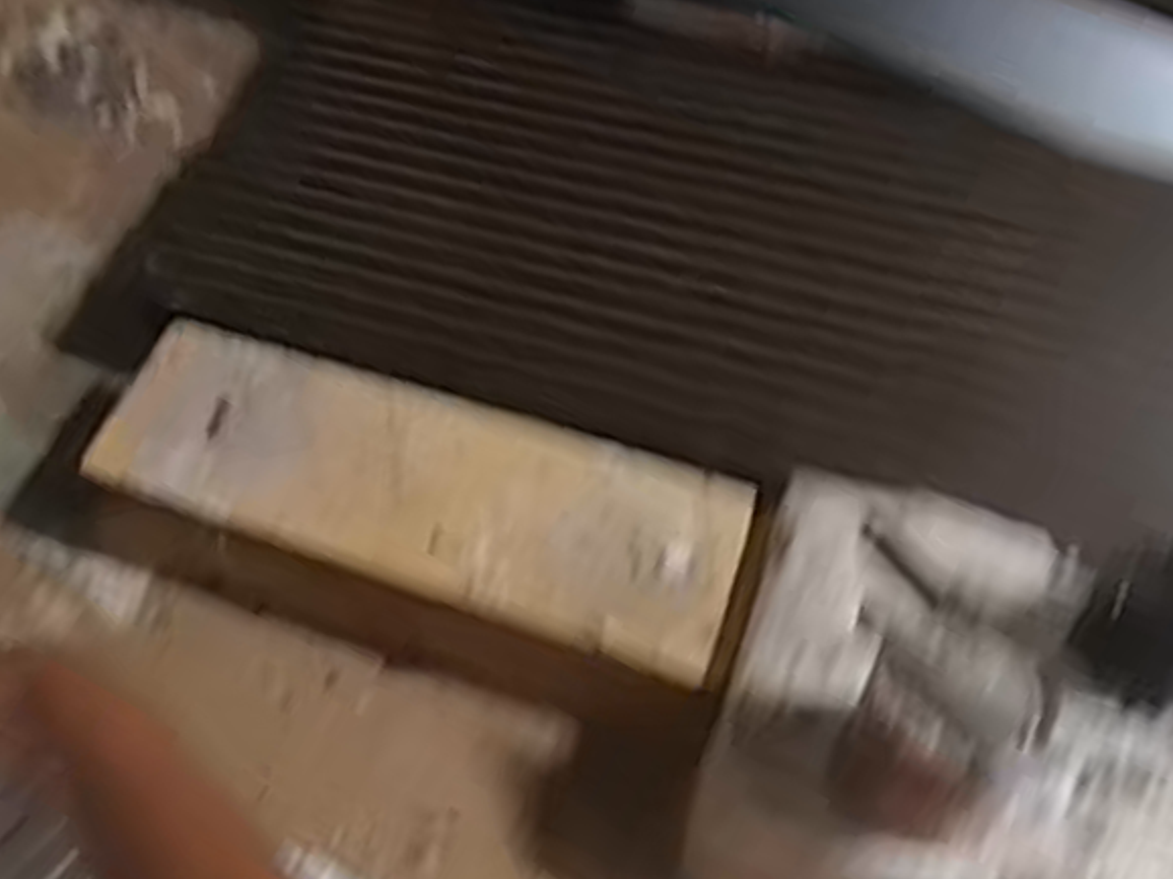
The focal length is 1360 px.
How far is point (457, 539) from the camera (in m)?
0.648
